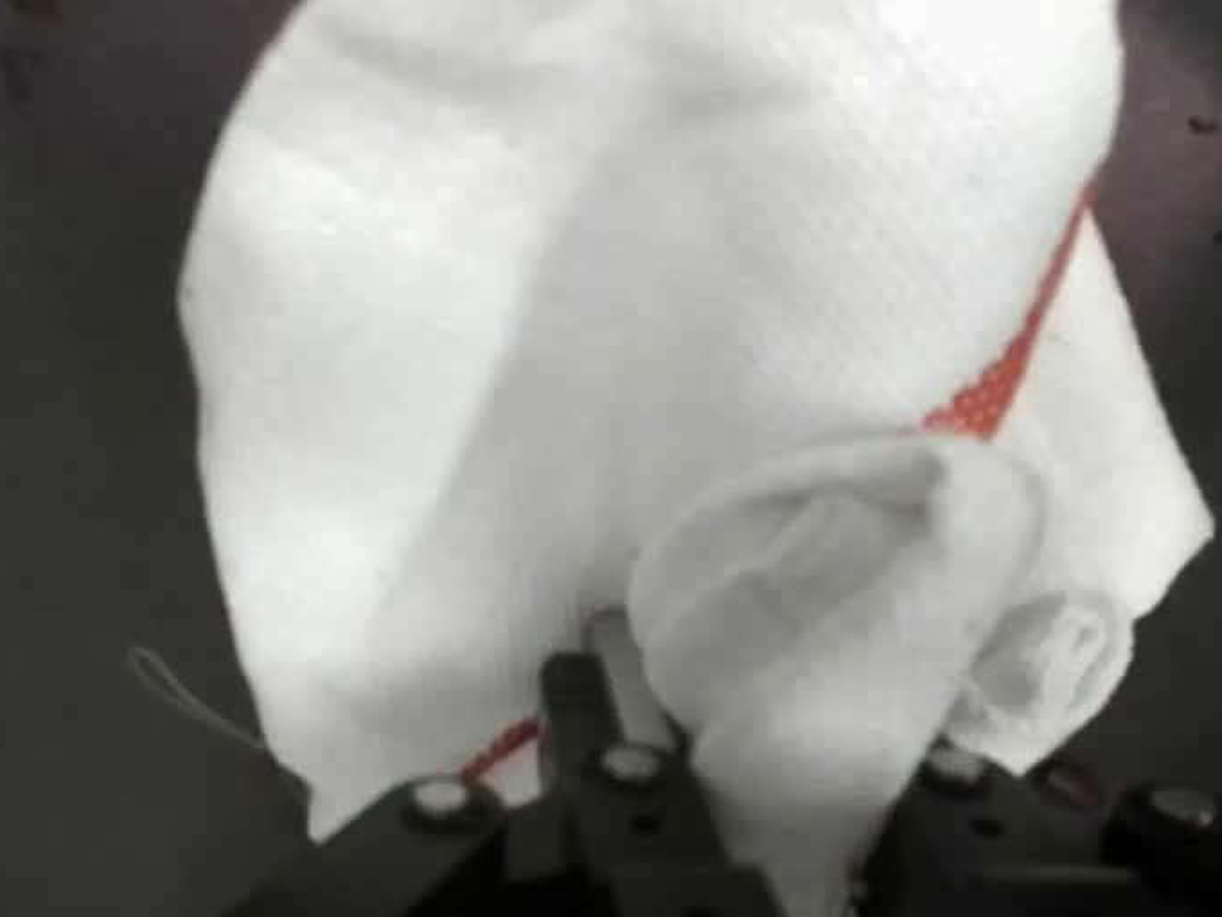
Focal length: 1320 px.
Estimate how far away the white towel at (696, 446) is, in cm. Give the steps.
Actual size ≈ 11.7 cm
Edge pixels: (198, 446), (1177, 446)
Size in the image = 1177 - 198 = 979 px
Distance from the camera = focal length × actual size / size in the image = 1320 × 11.7 / 979 = 15.8 cm
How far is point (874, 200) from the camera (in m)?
0.13
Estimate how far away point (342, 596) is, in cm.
16.4
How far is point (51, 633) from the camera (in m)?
0.19
